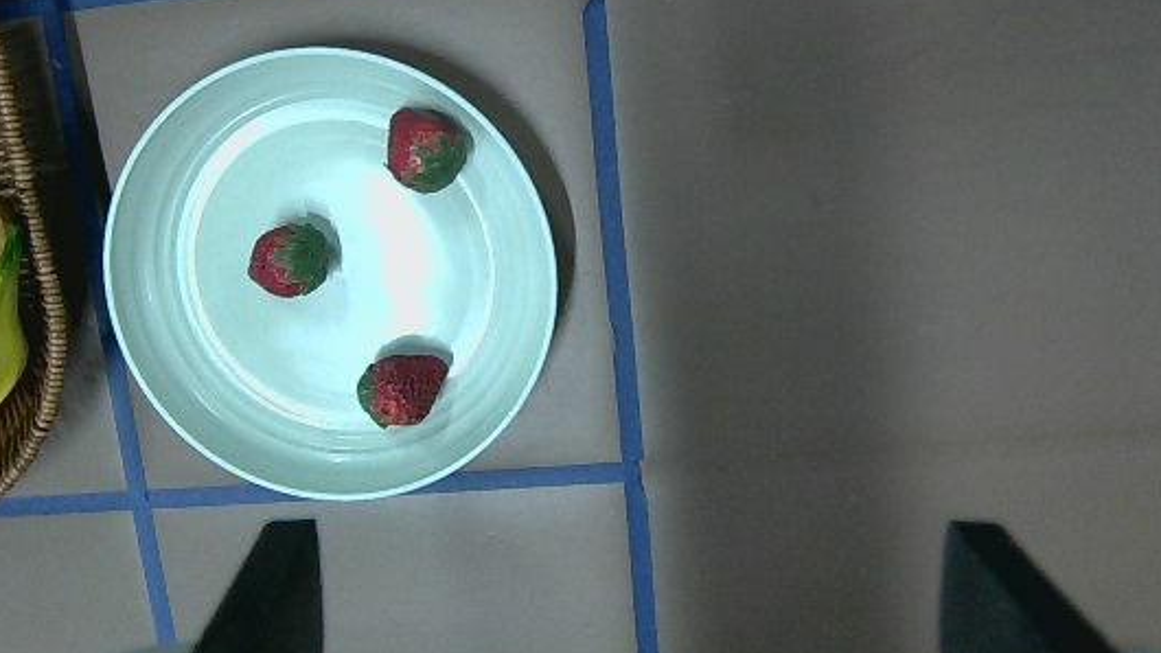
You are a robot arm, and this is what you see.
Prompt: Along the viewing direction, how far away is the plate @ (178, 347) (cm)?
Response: 46.4 cm

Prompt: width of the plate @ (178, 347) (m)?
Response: 0.197 m

